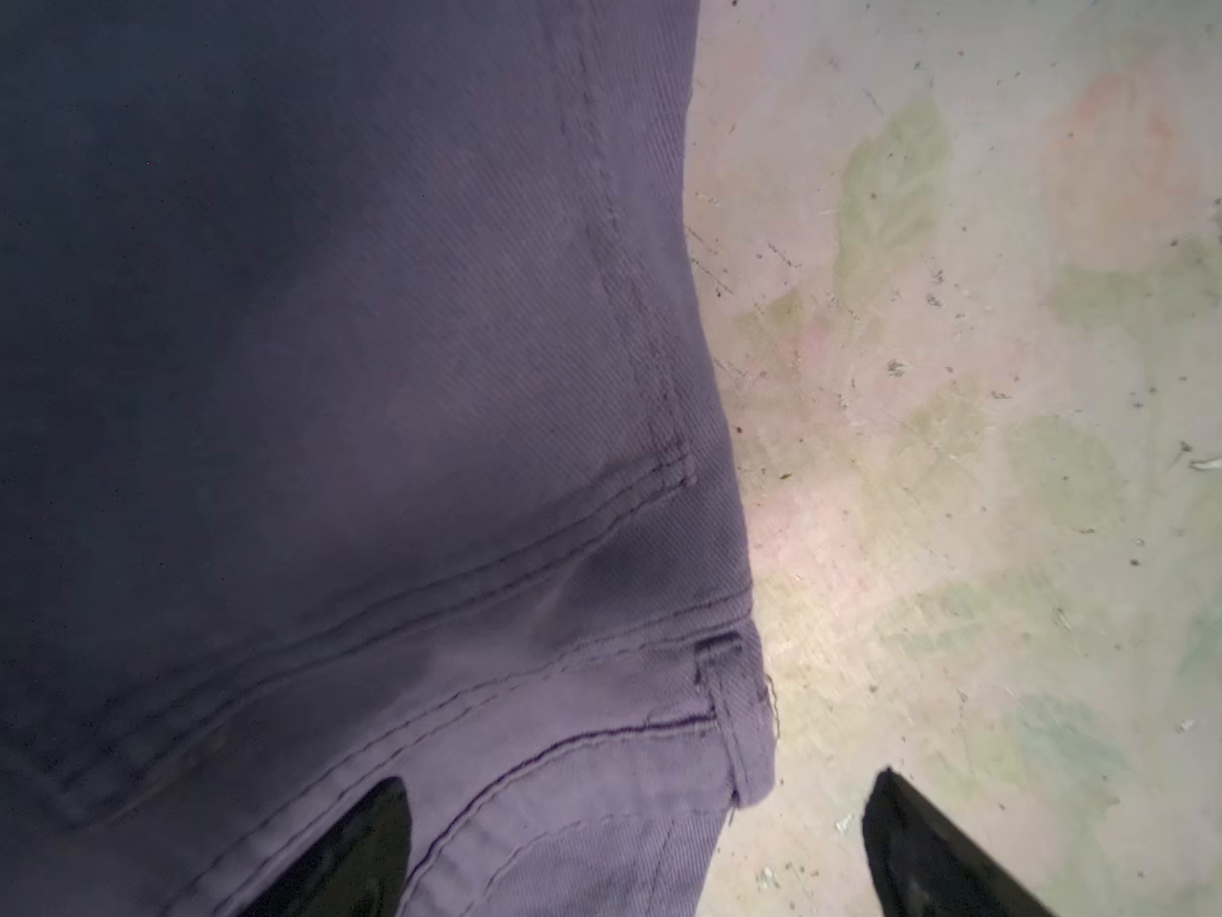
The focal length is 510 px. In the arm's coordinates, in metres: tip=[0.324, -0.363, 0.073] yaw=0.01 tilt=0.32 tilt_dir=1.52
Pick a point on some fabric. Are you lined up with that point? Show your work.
Fabric: pixel (254, 231)
Spot straight below the gripper: (627, 661)
Error right in the image: about -0.083 m
Error up in the image: about 0.103 m
Image right, in the arm's axes = (cos(yaw), sin(yaw)) = (cos(0.01), sin(0.01)) = (1.000, 0.010)
Image up, in the arm's axes = (-sin(yaw), cos(yaw)) = (-0.010, 1.000)
Move = error right * image right + error up * image up = -0.083 * (1.000, 0.010) + 0.103 * (-0.010, 1.000) = (-0.084, 0.102) m
New position = tip + move = (0.324, -0.363) + (-0.084, 0.102) = (0.240, -0.261) m
Distance to move = sqrt((-0.084)^2 + 0.102^2) = 0.132 m
Lined up (within 0.02 m)? 0.132 >= 0.02, so no
